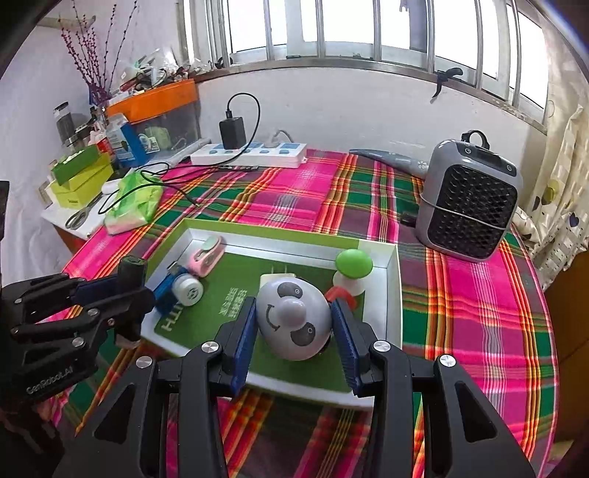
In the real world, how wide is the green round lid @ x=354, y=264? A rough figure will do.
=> Roughly 0.03 meters
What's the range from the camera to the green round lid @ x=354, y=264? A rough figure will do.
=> Roughly 0.19 meters
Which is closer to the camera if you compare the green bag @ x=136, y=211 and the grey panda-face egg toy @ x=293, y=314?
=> The grey panda-face egg toy
